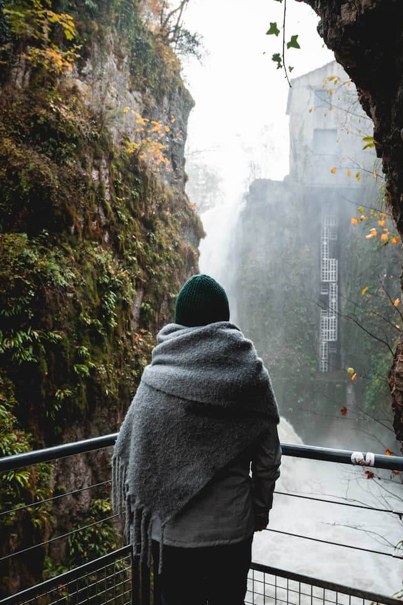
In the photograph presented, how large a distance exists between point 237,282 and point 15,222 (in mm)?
21355

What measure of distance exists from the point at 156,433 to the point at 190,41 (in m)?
14.6

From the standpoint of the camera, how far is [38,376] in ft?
18.4

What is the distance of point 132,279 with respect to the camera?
8504 millimetres

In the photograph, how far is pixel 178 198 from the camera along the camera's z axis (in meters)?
13.3

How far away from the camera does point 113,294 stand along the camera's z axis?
734 centimetres

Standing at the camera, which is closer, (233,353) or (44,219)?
(233,353)

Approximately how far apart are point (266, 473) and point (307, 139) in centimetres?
2812

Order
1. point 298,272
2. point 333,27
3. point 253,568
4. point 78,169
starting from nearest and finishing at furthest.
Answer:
point 253,568
point 333,27
point 78,169
point 298,272

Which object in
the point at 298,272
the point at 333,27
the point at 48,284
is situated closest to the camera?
the point at 333,27

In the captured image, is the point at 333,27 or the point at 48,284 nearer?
the point at 333,27

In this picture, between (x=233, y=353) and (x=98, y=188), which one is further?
(x=98, y=188)

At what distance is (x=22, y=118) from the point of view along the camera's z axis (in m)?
6.89

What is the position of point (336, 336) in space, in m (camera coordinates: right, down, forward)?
(7.33, 1.87, 24.28)

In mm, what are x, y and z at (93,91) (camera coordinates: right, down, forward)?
(-2134, -4121, 9072)

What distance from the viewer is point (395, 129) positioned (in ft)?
7.80

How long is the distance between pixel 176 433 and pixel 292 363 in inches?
913

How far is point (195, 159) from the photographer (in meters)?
36.6

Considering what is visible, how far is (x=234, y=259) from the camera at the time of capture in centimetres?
2771

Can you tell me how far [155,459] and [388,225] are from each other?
2107 centimetres

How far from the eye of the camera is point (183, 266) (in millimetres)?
11577

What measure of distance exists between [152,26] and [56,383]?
11003 mm

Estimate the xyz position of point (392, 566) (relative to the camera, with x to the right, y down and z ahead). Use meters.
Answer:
(4.53, 6.25, 10.32)
